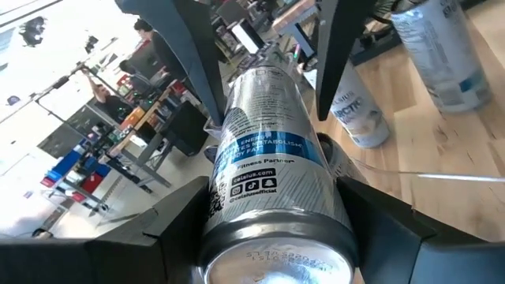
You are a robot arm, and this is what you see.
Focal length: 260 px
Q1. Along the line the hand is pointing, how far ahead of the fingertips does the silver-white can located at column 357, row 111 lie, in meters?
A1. 0.235 m

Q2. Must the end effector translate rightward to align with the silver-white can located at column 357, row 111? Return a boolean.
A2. true

